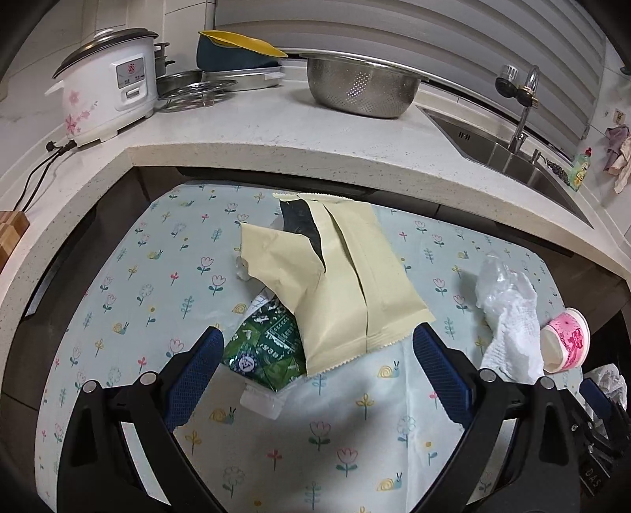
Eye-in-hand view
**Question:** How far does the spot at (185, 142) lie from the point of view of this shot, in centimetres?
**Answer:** 27.7 cm

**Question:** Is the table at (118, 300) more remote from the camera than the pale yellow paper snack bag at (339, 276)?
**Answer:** yes

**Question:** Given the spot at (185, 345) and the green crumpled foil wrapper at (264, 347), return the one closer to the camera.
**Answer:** the green crumpled foil wrapper at (264, 347)

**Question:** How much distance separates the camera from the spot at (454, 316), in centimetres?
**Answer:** 21.6 cm

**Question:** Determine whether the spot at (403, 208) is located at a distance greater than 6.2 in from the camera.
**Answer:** yes

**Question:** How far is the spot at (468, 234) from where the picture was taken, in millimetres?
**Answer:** 308 mm

